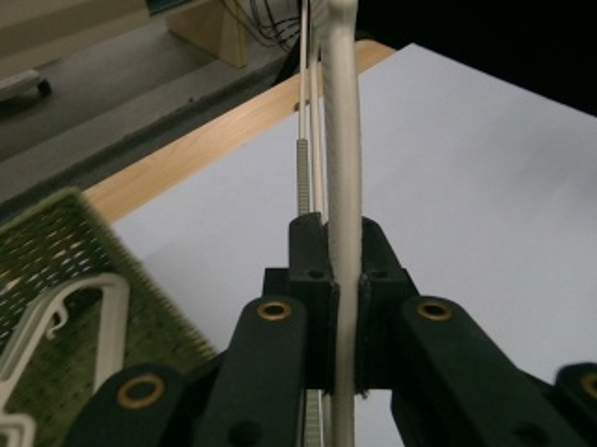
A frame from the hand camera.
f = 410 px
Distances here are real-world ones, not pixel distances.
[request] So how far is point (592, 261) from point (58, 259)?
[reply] 20.6 inches
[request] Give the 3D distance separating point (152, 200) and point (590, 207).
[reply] 20.2 inches
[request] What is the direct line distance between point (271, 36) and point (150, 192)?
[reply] 65.5 inches
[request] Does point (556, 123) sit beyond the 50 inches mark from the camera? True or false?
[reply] false
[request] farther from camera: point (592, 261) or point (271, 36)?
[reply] point (271, 36)
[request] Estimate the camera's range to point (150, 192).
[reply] 20.0 inches
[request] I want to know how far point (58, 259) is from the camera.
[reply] 13.7 inches
